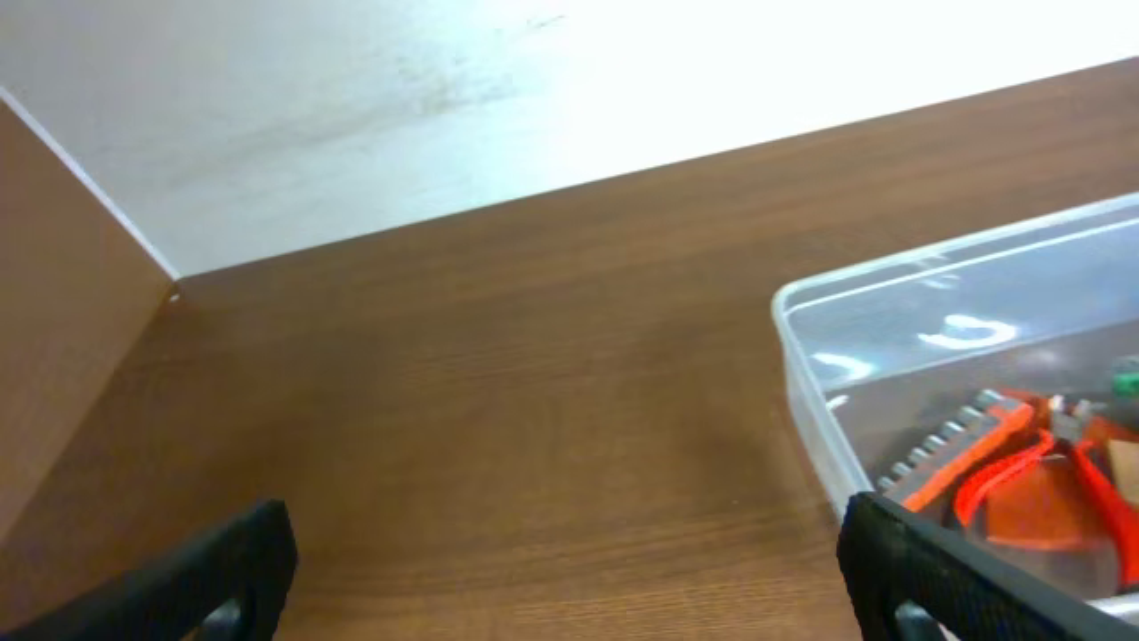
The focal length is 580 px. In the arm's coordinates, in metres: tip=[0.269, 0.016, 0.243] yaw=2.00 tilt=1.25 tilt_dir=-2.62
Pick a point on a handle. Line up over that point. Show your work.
Handle: at (999, 472)
Where the gripper would land: below the picture
Offset right in the picture: about 0.179 m
Offset up in the picture: about 0.118 m
Picture right, in the arm's axes = (cos(yaw), sin(yaw)) = (cos(2.00), sin(2.00)) = (-0.416, 0.909)
Picture up, in the arm's axes = (-sin(yaw), cos(yaw)) = (-0.909, -0.416)
Move = offset right * picture right + offset up * picture up = 0.179 * (-0.416, 0.909) + 0.118 * (-0.909, -0.416) = (-0.182, 0.114) m
Target = tip + move = (0.269, 0.016) + (-0.182, 0.114) = (0.087, 0.130) m
Length of the move = sqrt((-0.182)^2 + 0.114^2) = 0.215 m
Lined up before the move (within 0.02 m)? 0.215 >= 0.02, so no
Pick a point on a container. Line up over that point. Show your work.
Container: at (999, 308)
Where the gripper would land: below the picture
Offset right in the picture: about 0.215 m
Offset up in the picture: about 0.210 m
Picture right, in the arm's axes = (cos(yaw), sin(yaw)) = (cos(2.00), sin(2.00)) = (-0.416, 0.909)
Picture up, in the arm's axes = (-sin(yaw), cos(yaw)) = (-0.909, -0.416)
Move = offset right * picture right + offset up * picture up = 0.215 * (-0.416, 0.909) + 0.210 * (-0.909, -0.416) = (-0.280, 0.108) m
Target = tip + move = (0.269, 0.016) + (-0.280, 0.108) = (-0.011, 0.124) m
Length of the move = sqrt((-0.280)^2 + 0.108^2) = 0.300 m
Lined up before the move (within 0.02 m)? 0.300 >= 0.02, so no
